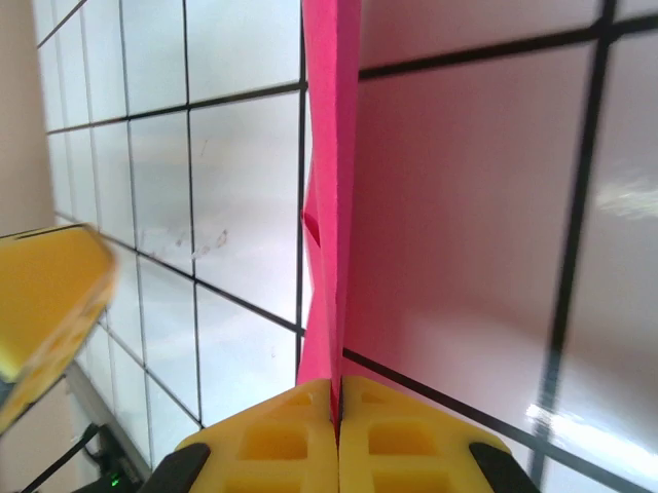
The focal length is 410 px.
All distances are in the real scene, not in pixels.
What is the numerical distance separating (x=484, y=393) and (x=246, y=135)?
145mm

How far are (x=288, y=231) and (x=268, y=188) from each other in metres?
0.023

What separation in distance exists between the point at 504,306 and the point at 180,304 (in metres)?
0.217

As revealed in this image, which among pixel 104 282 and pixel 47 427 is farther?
pixel 47 427

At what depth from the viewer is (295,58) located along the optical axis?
156 mm

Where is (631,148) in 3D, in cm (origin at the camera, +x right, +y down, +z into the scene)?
(6.4, -2.2, 8.4)

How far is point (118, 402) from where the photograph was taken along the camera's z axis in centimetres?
41.9

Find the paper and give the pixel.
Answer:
[331,154]

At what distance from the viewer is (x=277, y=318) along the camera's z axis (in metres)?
0.188

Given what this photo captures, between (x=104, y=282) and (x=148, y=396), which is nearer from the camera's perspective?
(x=104, y=282)

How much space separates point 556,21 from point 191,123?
186 mm

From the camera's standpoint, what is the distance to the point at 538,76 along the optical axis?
96 mm

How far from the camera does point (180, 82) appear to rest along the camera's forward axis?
22.9 centimetres

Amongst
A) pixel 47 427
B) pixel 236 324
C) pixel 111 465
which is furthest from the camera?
pixel 47 427

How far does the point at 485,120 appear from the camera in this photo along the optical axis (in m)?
0.106

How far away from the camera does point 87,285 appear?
113mm

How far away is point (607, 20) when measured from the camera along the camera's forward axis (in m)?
0.085

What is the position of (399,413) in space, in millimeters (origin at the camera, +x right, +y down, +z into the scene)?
(13, 29, 72)
